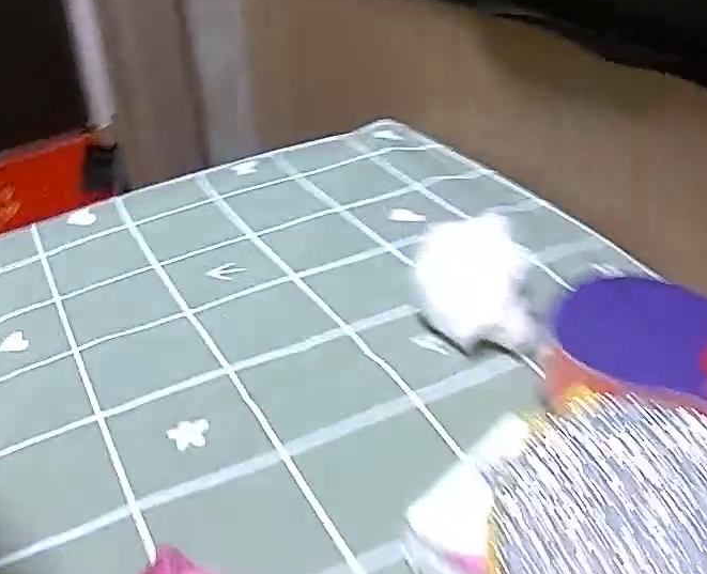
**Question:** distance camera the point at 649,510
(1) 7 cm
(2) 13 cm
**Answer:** 2

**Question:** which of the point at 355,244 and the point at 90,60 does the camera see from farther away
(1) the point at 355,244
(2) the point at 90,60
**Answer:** 2

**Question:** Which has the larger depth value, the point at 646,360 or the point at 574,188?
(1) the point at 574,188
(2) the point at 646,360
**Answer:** 1

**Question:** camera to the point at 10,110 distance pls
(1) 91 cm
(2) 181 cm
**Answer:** 2

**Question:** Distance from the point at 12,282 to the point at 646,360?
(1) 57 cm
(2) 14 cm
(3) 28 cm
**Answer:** 3

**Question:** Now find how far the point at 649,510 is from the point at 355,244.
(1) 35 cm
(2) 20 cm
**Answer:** 2

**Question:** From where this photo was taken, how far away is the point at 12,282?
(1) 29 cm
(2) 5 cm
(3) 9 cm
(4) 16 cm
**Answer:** 1

